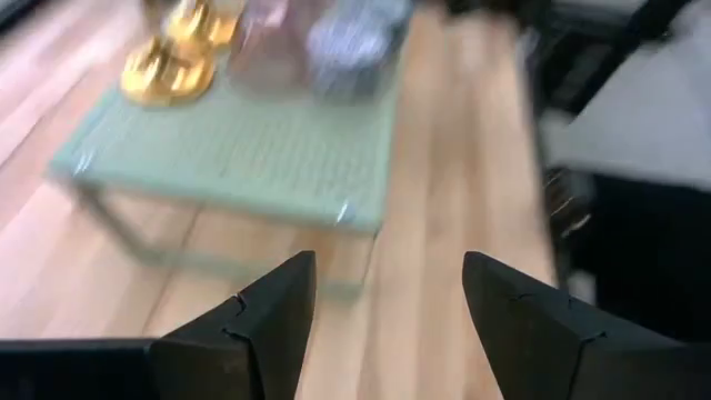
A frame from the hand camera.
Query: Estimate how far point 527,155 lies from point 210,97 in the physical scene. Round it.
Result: 0.43 m
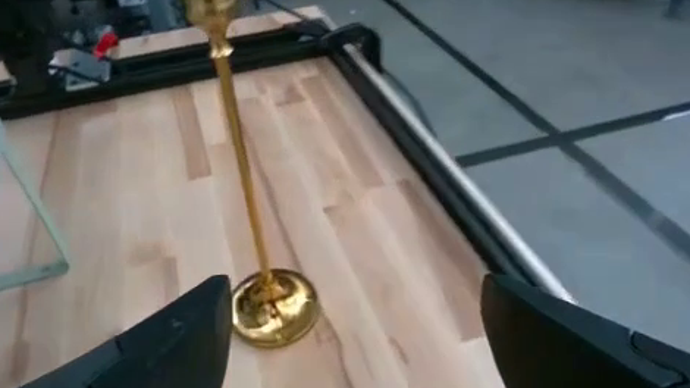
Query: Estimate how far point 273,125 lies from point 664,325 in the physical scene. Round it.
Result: 1.34 m
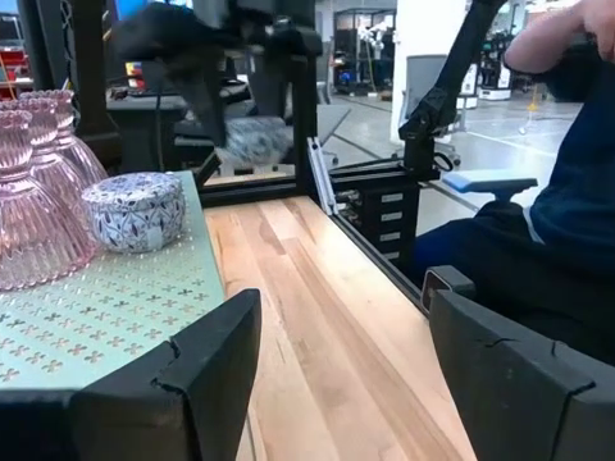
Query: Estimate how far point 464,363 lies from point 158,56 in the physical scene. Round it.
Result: 0.32 m
